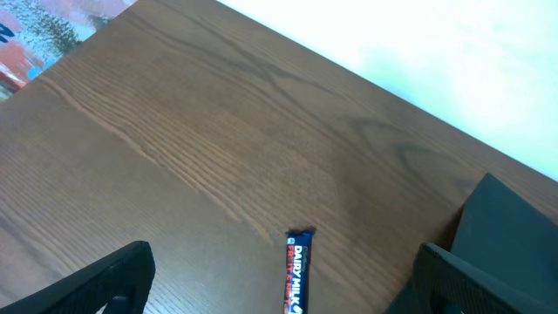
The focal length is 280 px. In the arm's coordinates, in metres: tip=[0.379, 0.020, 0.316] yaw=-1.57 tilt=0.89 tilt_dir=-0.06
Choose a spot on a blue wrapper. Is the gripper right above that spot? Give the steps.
Blue wrapper: pixel (299, 239)
Where the gripper would land: (259, 278)
Error right in the picture ≈ 0.053 m
Error up in the picture ≈ 0.051 m
Picture right, in the arm's axes = (cos(yaw), sin(yaw)) = (cos(-1.57), sin(-1.57)) = (0.001, -1.000)
Picture up, in the arm's axes = (-sin(yaw), cos(yaw)) = (1.000, 0.001)
Move = error right * picture right + error up * picture up = 0.053 * (0.001, -1.000) + 0.051 * (1.000, 0.001) = (0.051, -0.053) m
New position = tip + move = (0.379, 0.020) + (0.051, -0.053) = (0.430, -0.033) m
Distance to move = sqrt(0.051^2 + (-0.053)^2) = 0.074 m
Lined up (within 0.02 m)? 0.074 >= 0.02, so no
